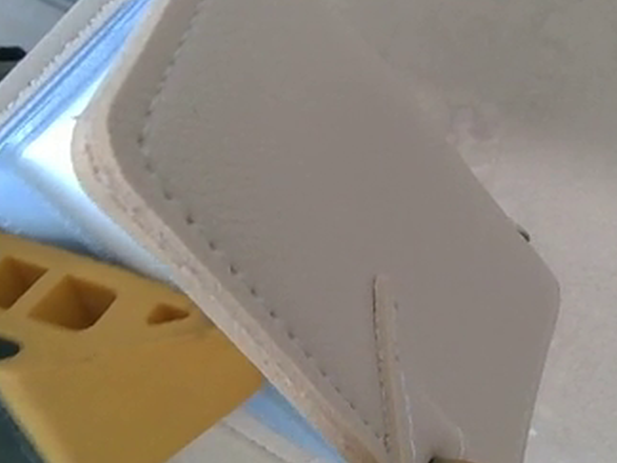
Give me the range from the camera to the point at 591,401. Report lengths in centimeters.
28cm
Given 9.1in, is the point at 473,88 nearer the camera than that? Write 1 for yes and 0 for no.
0
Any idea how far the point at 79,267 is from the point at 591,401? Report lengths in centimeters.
22cm
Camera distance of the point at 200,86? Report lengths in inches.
4in
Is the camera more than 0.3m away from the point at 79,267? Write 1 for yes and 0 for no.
0
